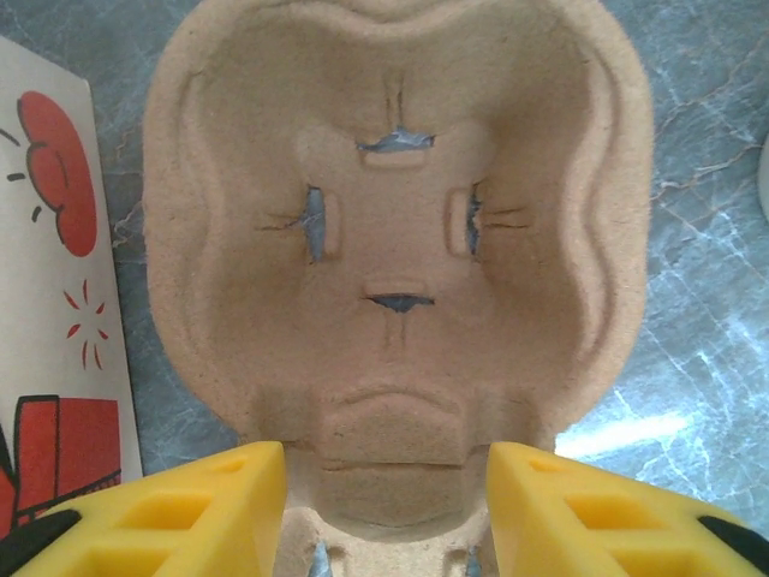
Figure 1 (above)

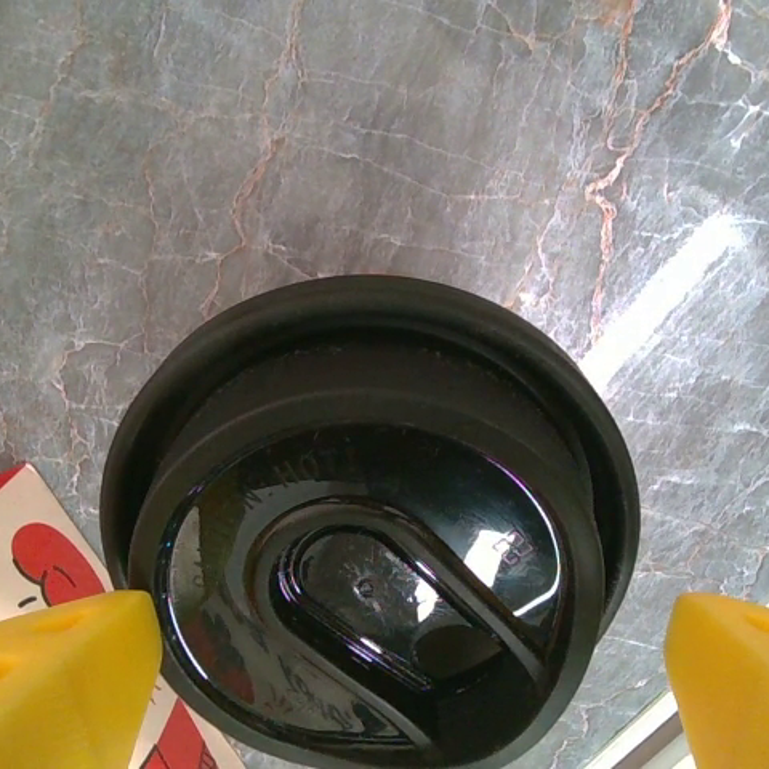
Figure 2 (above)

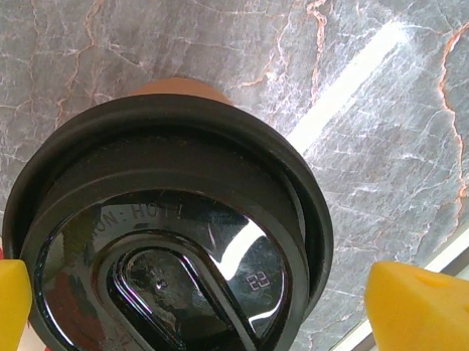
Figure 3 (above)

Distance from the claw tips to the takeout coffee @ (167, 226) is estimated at 1.5 centimeters.
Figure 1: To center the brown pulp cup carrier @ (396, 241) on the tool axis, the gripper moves 0.3 centimeters to the right and 2.5 centimeters up.
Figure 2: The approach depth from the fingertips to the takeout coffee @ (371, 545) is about 0.6 centimeters.
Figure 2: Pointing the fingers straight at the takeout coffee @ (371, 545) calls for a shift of 0.6 centimeters to the left and 0.9 centimeters up.
